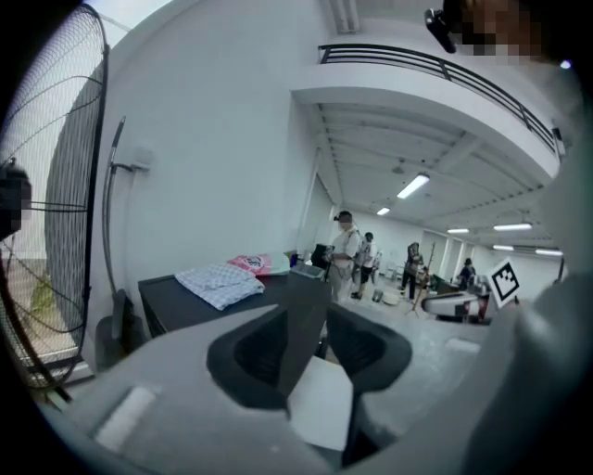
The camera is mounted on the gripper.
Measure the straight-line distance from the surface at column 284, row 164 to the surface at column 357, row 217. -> 4.53 metres.
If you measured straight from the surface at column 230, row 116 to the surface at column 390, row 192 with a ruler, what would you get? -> 3.99 metres.
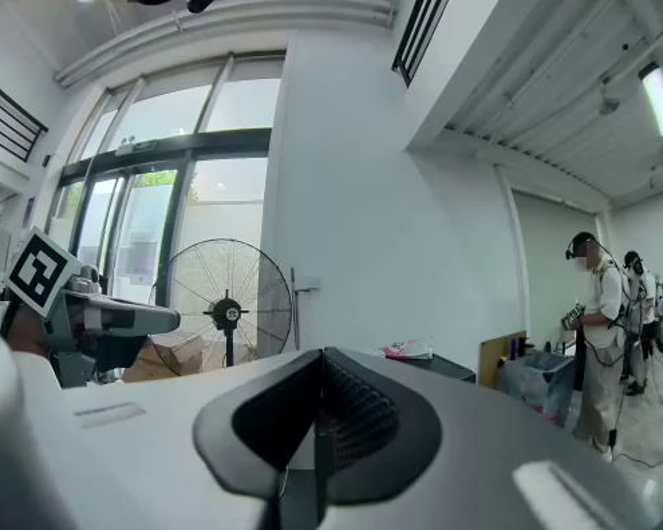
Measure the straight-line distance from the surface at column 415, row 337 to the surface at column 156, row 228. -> 2.43 metres.
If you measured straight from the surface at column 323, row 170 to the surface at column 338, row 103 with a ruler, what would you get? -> 0.78 metres.
